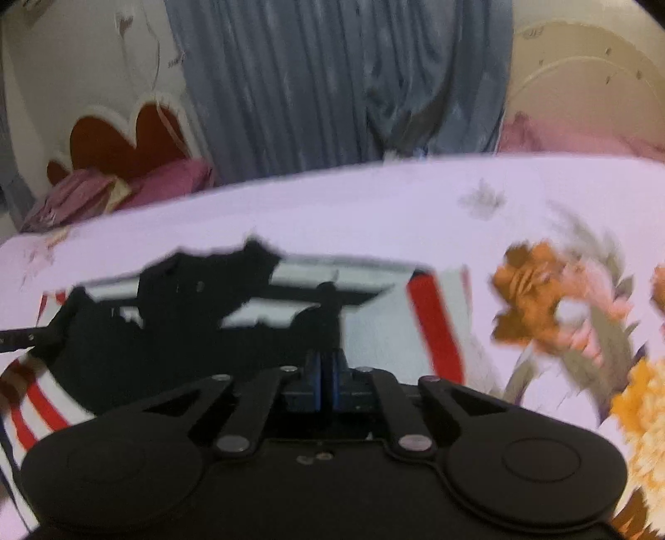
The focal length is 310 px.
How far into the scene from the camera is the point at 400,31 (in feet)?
2.86

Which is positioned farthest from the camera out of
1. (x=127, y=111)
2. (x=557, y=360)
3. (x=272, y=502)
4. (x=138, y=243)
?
(x=127, y=111)

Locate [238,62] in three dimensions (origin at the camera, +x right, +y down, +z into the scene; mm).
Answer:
(-381, -953, 1039)

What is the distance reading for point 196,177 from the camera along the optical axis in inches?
52.69

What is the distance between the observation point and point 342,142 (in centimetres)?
127.4

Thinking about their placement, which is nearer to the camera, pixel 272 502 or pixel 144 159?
pixel 272 502

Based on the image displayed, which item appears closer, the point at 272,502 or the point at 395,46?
the point at 272,502

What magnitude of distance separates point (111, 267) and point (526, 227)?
478 millimetres

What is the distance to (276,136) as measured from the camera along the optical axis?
4.202ft

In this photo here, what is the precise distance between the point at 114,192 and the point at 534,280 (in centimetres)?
173.8

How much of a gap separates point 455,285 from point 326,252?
0.12 metres

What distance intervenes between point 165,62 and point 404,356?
166.8cm

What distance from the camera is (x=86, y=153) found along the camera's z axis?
4.424 feet

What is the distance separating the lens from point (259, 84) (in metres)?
1.11

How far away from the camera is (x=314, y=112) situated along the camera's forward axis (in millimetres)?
1189

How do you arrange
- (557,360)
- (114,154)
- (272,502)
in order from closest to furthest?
1. (272,502)
2. (557,360)
3. (114,154)

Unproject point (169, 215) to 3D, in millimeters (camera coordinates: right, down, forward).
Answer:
(-226, -97, 394)

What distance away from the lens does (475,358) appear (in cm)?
16.6

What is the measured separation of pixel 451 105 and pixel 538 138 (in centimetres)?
40.8

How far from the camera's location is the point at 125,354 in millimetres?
215

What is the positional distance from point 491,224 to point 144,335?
1.059ft

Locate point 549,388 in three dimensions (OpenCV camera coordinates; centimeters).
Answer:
(13.3, 6.3, 14.1)

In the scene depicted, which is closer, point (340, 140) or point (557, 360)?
point (557, 360)
